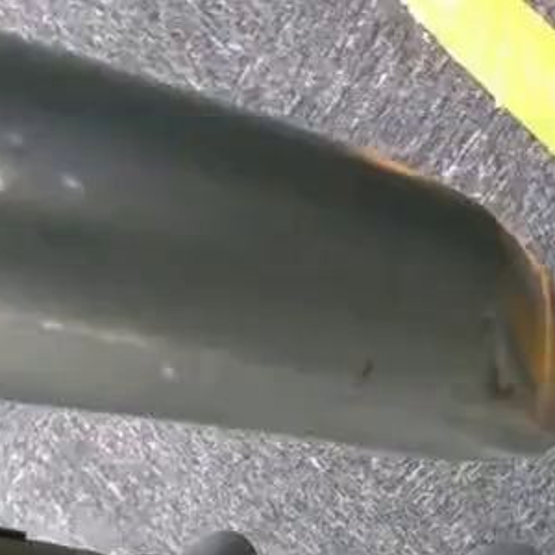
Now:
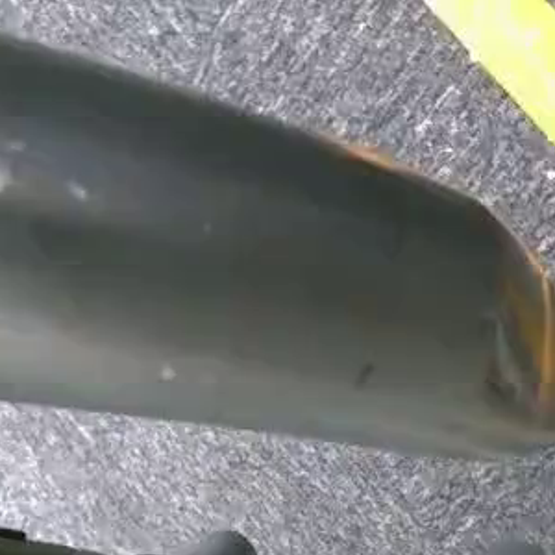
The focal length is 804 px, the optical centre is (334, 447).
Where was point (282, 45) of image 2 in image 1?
[303, 99]
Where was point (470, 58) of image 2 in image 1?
[495, 103]
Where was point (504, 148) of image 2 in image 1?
[533, 191]
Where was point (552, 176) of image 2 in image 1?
out of view
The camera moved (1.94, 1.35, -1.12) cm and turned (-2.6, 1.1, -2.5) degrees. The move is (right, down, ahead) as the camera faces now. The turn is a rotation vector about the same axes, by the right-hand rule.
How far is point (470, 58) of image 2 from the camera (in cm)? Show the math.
In image 1: (495, 103)
Lens distortion: small
Without the rotation = (495, 103) rotated by (2.6, -1.1, 2.5) degrees = (498, 68)
Parallax in x = 498 - 470 = 28 px
Pixels from centre = 498 - 334 = 164 px
Depth = (focal length · move right - pixels from centre · move ahead) / parallax = (804 · 1.94 - 164 · (-1.12)) / 28 = (1559.76 - (-183.68)) / 28 = 1743.44 / 28 = 62.3 cm
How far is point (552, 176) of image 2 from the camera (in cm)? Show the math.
In image 1: out of view, so can't triangulate
Depth by eye ≈ 60.1 cm
